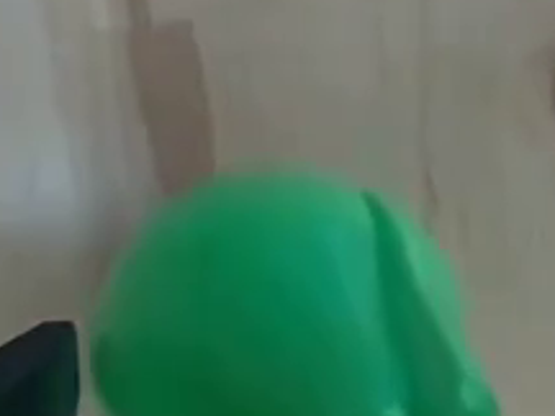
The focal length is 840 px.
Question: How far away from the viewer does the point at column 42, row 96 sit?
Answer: 141 millimetres or so.

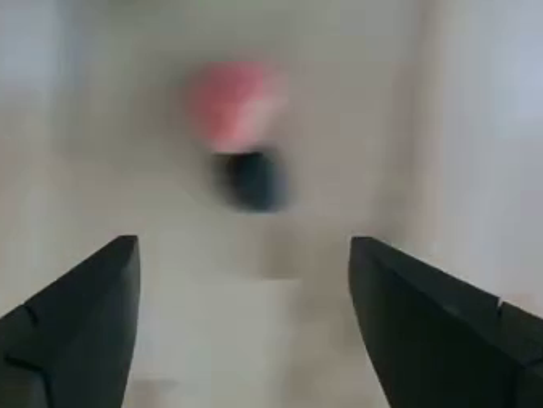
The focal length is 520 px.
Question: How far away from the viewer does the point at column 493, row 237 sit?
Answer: 250 millimetres or so.

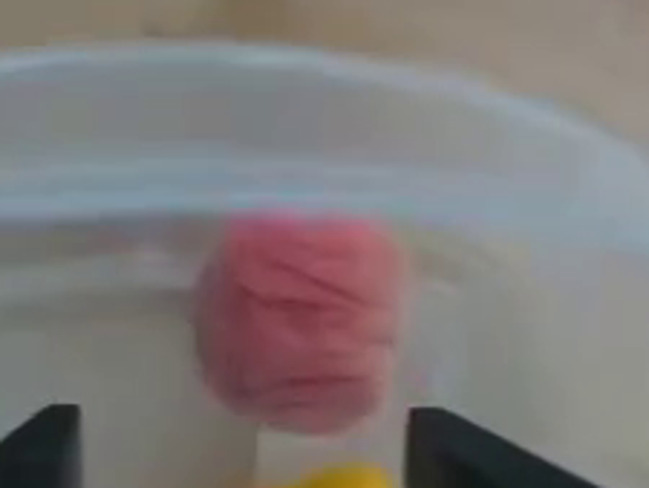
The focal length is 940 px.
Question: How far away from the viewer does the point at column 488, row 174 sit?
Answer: 149 millimetres or so.

